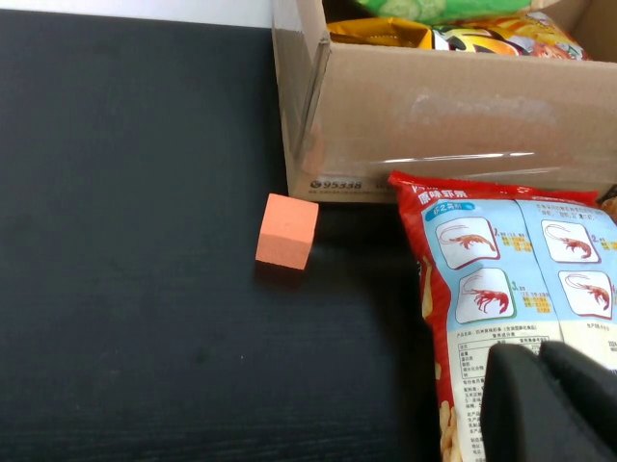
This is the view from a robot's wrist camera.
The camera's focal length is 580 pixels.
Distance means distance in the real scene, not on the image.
The straight-line distance between the point at <530, 26> and the point at <182, 238> is 13 in.
Between the point at <462, 20> and the point at <263, 72>, the one closer to the camera is the point at <462, 20>.
Depth-wise, of the point at <277, 230> and the point at <530, 26>, the nearer is the point at <277, 230>.
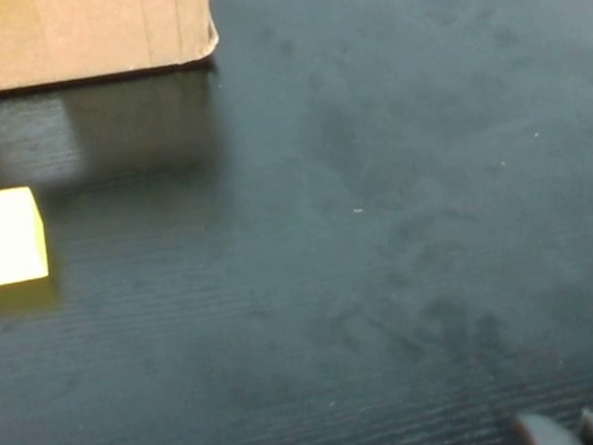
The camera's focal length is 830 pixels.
The straight-line distance between the point at <229, 181> and the point at <28, 204> is 5 in.
Between the point at <570, 152> and the point at <112, 338>, the one closer to the camera is the point at <112, 338>.
Depth-wise, of the point at <249, 158> and the point at <212, 352>, the nearer is the point at <212, 352>.
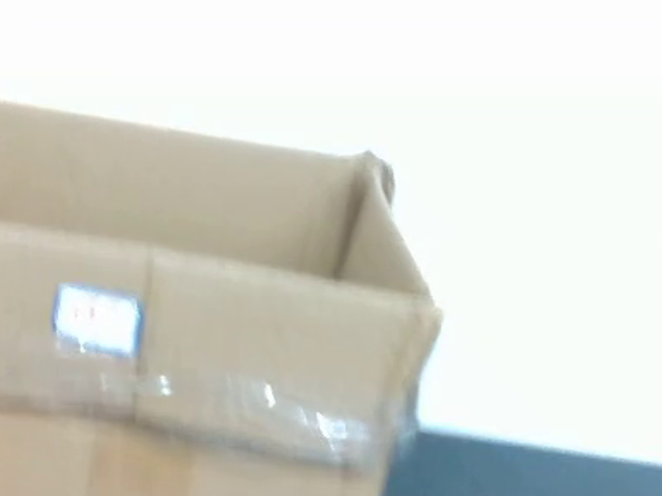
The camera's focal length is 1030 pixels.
The straight-line distance between the point at <459, 19> and the point at <512, 214> is 5 in.
Between the point at <76, 435> and the point at <459, 19>, the one closer to the camera is the point at <76, 435>.
Depth-wise, of the point at <630, 450> and the point at <255, 262>, the nearer is the point at <255, 262>.
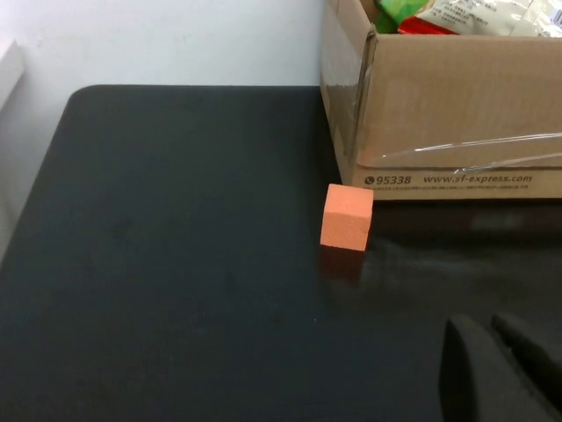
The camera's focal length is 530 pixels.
The straight-line distance between the point at <418, 382> and the point at <532, 156> is 9 in.
Between the point at <109, 386> and the point at <381, 288>, the one closer to the camera is the point at <109, 386>.
Depth-wise, of the point at <536, 154> and the point at <91, 403>, the nearer is the point at <91, 403>.
